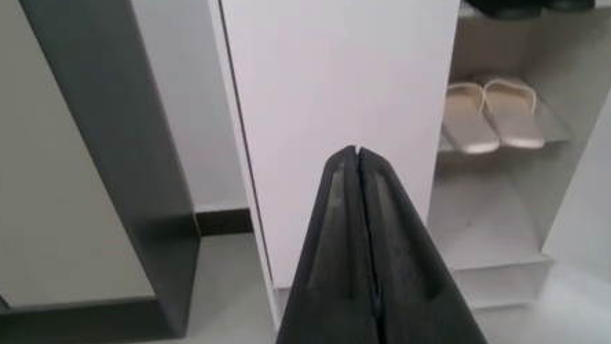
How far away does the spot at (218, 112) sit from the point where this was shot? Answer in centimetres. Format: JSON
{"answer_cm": 83.0}
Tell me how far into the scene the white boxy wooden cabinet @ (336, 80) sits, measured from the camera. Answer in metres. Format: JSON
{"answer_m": 0.501}
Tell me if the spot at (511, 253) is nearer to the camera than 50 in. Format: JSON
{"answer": true}
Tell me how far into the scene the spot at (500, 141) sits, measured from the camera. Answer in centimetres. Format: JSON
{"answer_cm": 63.9}
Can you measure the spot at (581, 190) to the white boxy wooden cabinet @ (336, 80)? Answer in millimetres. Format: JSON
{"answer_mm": 412}
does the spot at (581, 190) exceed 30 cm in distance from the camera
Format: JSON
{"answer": true}
